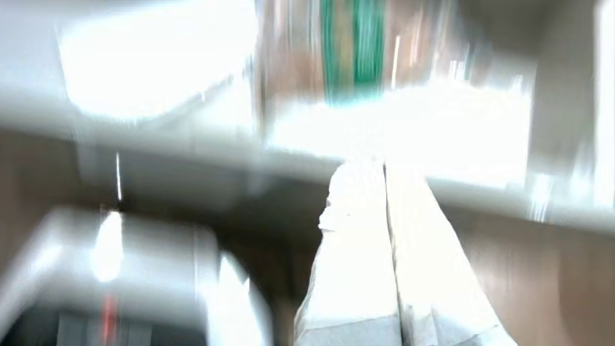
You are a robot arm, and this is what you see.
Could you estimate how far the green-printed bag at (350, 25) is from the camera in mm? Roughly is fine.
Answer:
454 mm.
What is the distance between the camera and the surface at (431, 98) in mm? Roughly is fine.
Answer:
466 mm.
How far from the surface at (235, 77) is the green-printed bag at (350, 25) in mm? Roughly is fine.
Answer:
159 mm.
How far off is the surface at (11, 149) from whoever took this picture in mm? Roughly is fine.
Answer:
979 mm.
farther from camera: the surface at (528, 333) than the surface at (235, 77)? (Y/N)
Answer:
Y.
